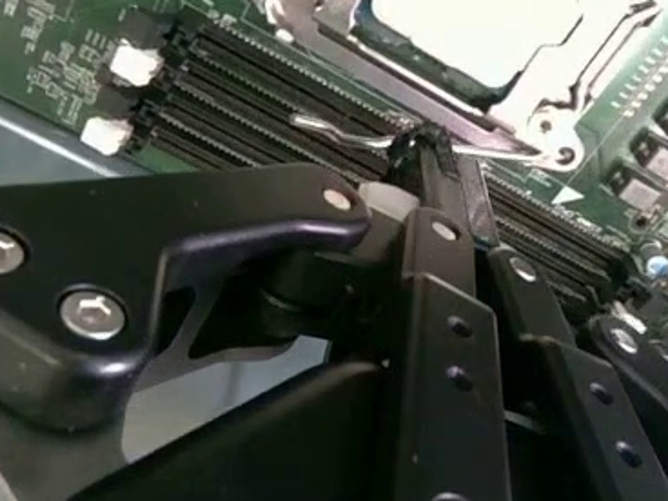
[INFO] farther from lens, the point at 427,29 or the point at 77,391: the point at 427,29
[INFO] farther from lens, the point at 253,452 or the point at 561,62: the point at 561,62
[INFO] farther from lens, the point at 287,325 or the point at 131,78: the point at 131,78
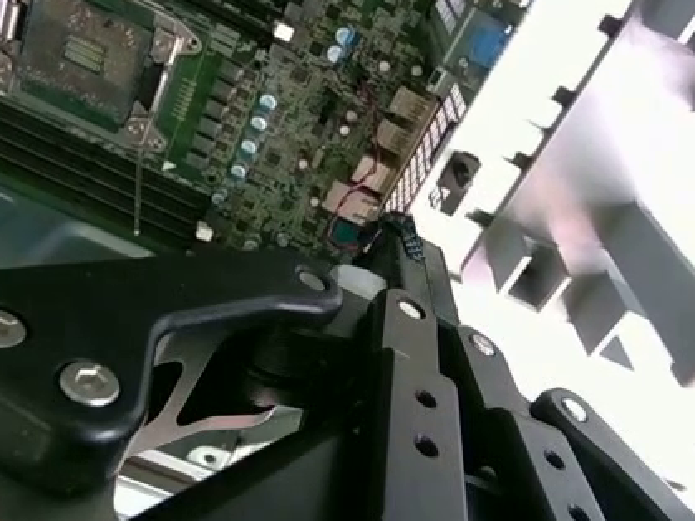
[INFO] farther from lens, the point at 468,133 or the point at 219,170: the point at 219,170
[INFO] farther from lens, the point at 369,508 or the point at 38,111: the point at 38,111
[INFO] farther from lens, the point at 541,482 or the point at 24,185: the point at 24,185
